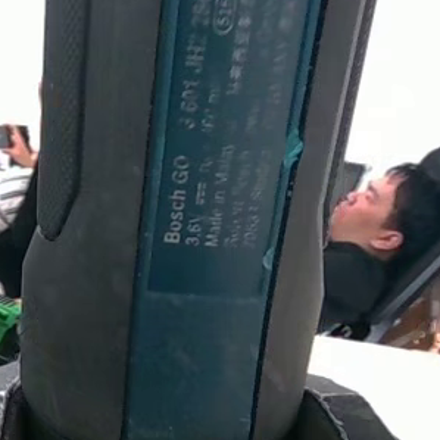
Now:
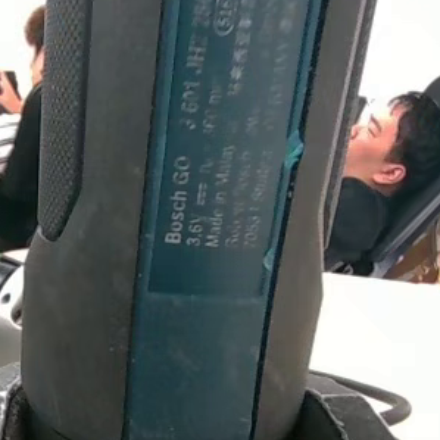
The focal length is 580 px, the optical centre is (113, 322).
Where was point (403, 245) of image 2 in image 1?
[400, 308]
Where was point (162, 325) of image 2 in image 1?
moved
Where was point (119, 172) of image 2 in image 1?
on the gripper
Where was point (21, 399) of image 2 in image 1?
on the gripper
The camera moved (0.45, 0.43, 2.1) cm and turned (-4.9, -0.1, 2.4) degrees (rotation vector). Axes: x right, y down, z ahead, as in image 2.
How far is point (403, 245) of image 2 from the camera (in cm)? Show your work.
Same point in image 1: (400, 308)
Lens distortion: small
With the camera's turn undone = (400, 308) rotated by (4.9, 0.1, -2.4) degrees = (401, 246)
Shift in x = 401 - 403 = -2 px, too small to triangulate
Estimated depth ≈ 118.4 cm
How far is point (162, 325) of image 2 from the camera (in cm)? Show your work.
Same point in image 1: it moved, so can't triangulate
Estimated depth ≈ 6.3 cm
